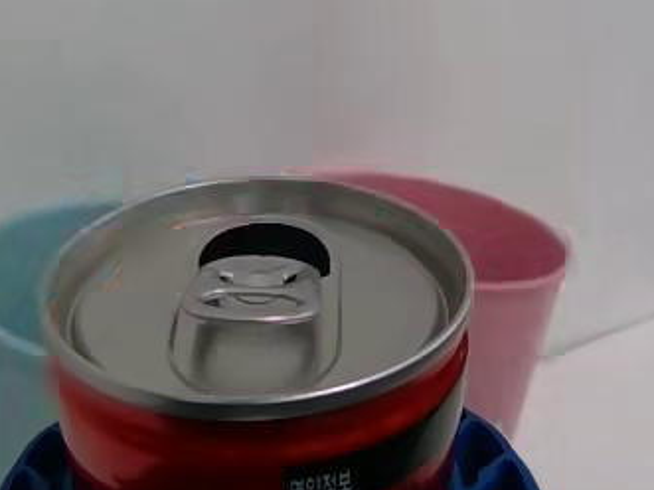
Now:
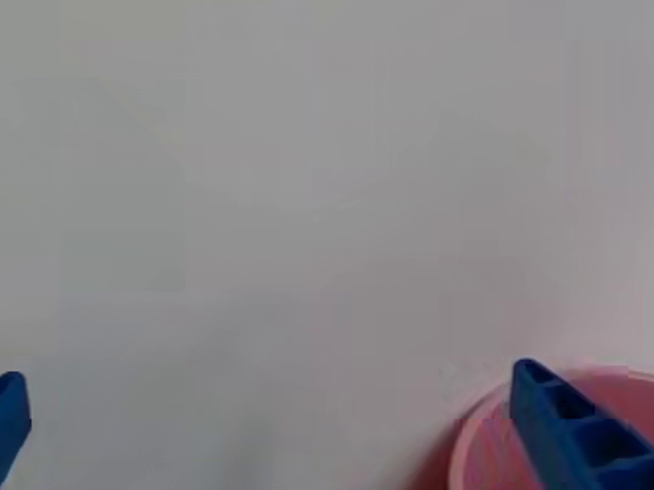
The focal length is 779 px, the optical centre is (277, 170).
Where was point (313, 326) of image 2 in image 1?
[199, 60]
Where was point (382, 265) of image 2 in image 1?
[241, 37]
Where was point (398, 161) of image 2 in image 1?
out of view
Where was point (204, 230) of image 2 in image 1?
out of view
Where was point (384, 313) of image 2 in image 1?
[243, 71]
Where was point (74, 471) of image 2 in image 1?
[64, 92]
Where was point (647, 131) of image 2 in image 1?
[421, 14]
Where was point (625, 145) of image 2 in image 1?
[405, 19]
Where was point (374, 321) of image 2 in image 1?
[237, 74]
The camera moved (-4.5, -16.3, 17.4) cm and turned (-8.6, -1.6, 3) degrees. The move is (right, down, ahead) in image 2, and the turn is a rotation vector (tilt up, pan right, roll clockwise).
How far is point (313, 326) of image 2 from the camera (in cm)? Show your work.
In image 1: (199, 60)
Lens distortion: small
Corrected for the turn = (199, 60) rotated by (8.6, 1.6, -3) degrees = (210, -58)
Disparity in y = -58 - 326 = -384 px
Pixels from centre = -58 - 170 = -228 px
Depth = (focal length · move down - pixels from centre · move ahead) / disparity = (779 · (-16.3) - (-228) · 17.4) / (-384) = (-12697.7 - (-3967.2)) / (-384) = -8730.5 / (-384) = 22.7 cm
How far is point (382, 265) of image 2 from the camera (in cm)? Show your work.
In image 1: (241, 37)
Lens distortion: small
Corrected for the turn = (241, 37) rotated by (8.6, 1.6, -3) degrees = (252, -86)
Disparity in y = -86 - 265 = -351 px
Pixels from centre = -86 - 170 = -256 px
Depth = (focal length · move down - pixels from centre · move ahead) / disparity = (779 · (-16.3) - (-256) · 17.4) / (-351) = (-12697.7 - (-4454.4)) / (-351) = -8243.3 / (-351) = 23.5 cm
